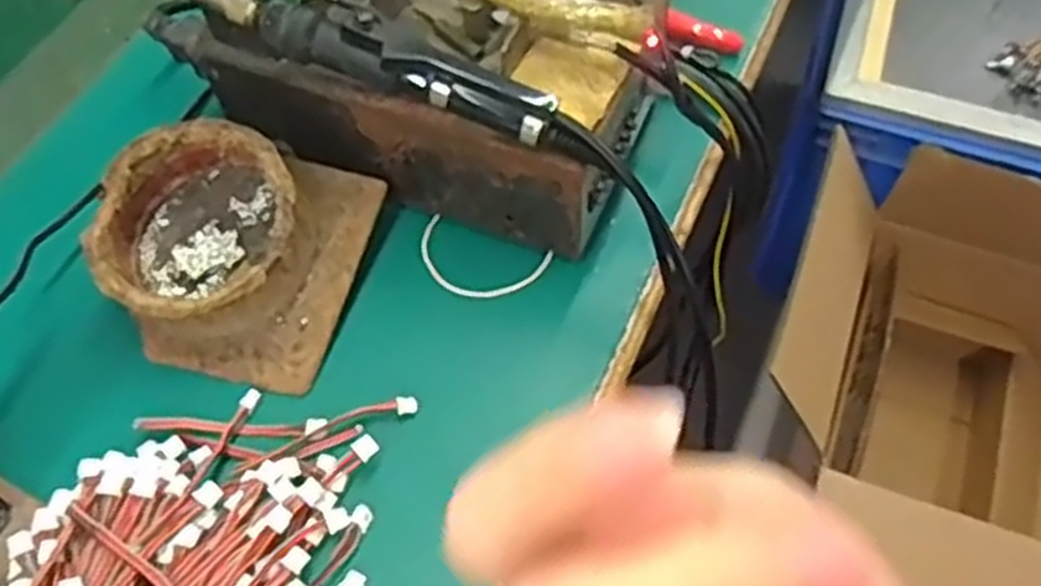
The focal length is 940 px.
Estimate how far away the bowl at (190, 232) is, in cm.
38.8
